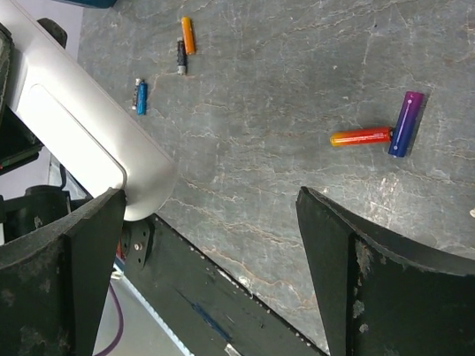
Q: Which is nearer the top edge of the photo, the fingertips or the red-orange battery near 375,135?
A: The red-orange battery near 375,135.
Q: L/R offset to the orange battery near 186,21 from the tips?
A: Left: 1.0 inches.
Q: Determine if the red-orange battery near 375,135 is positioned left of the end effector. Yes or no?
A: No.
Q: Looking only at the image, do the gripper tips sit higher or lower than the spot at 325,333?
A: Higher.
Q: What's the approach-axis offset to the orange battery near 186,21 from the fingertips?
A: 11.1 inches.
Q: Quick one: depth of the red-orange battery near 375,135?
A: 9.3 inches.
